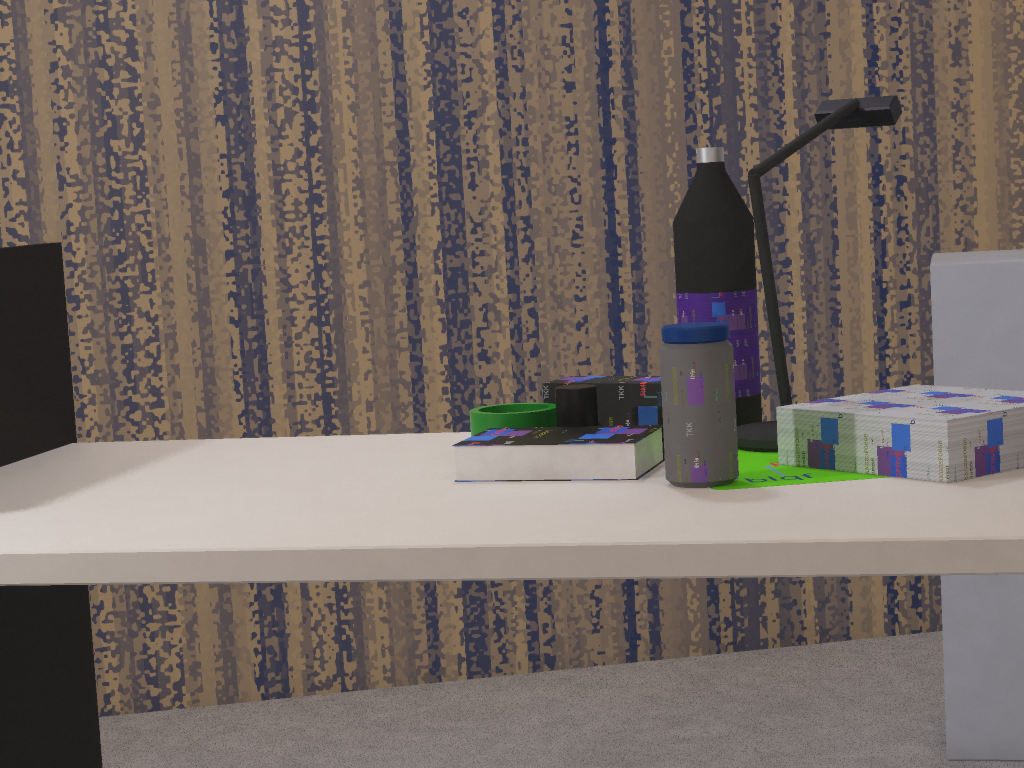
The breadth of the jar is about 7 cm.
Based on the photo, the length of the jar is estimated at 15 cm.
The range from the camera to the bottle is 217 cm.
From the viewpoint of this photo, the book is 193 cm away.
